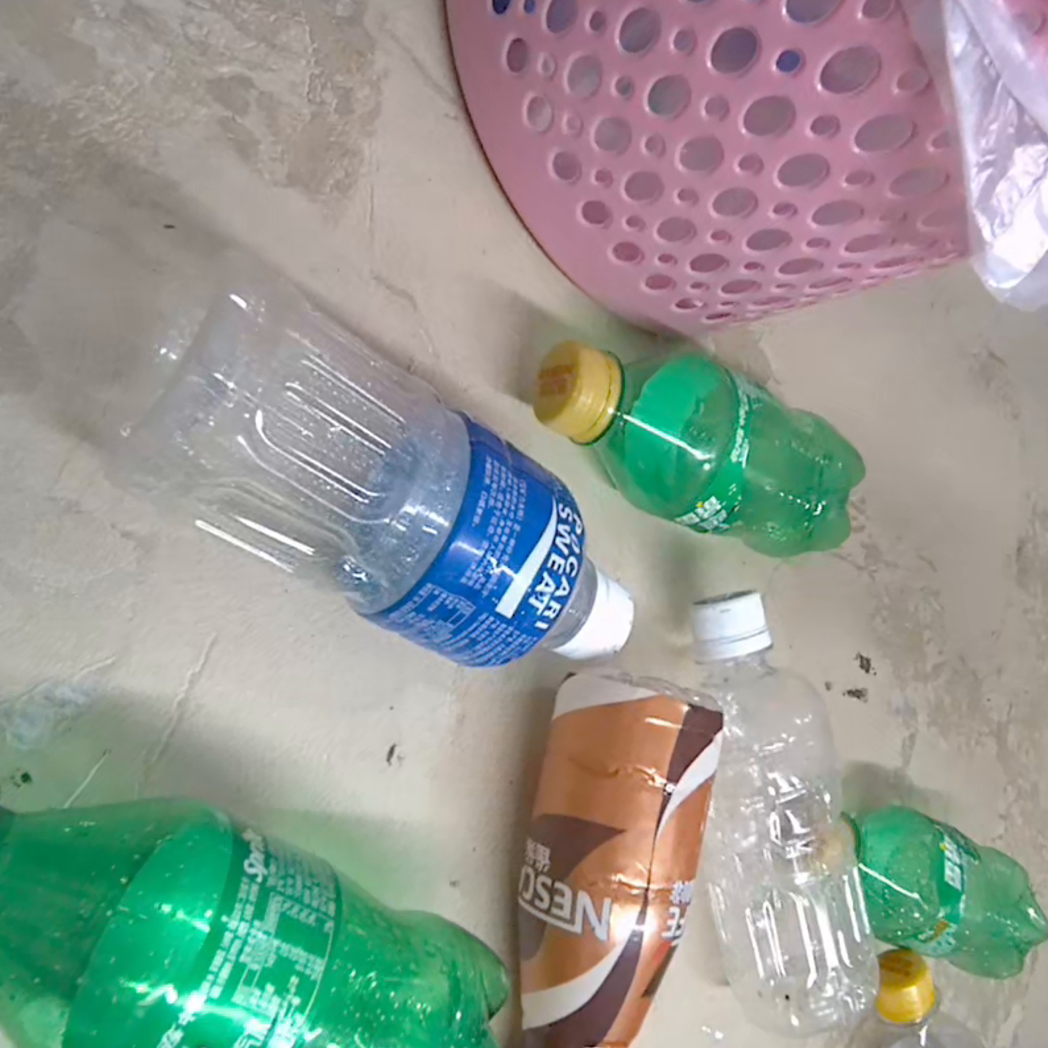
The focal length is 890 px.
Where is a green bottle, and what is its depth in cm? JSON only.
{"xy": [144, 939], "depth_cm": 17.9}
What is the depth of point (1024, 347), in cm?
69.6
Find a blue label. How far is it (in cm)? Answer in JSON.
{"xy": [487, 604], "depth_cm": 24.7}
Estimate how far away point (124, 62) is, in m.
0.247
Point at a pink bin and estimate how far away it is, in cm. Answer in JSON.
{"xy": [715, 132], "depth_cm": 27.0}
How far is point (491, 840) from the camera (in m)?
0.307
